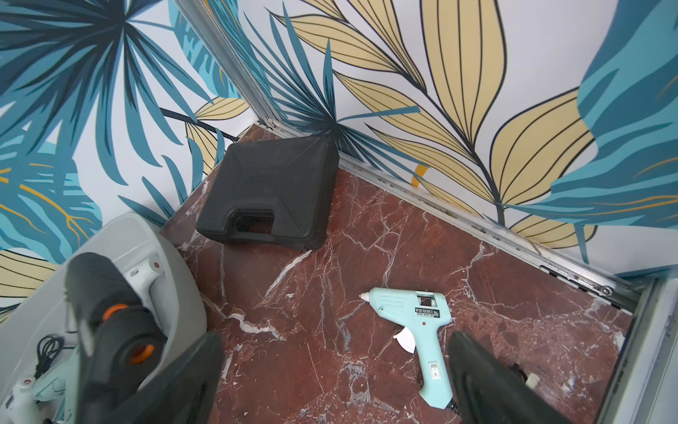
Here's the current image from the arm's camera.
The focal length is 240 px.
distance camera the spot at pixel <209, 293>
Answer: 43.2 centimeters
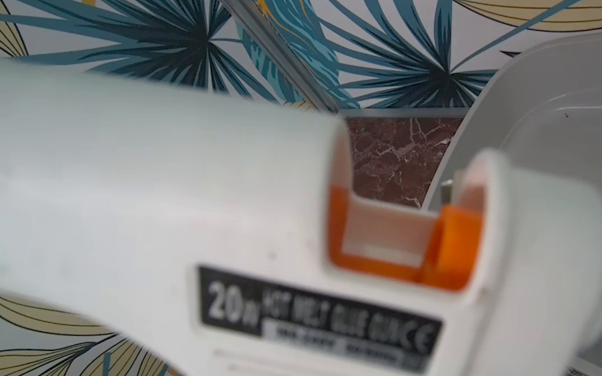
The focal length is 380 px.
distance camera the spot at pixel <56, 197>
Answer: 4.6 centimeters
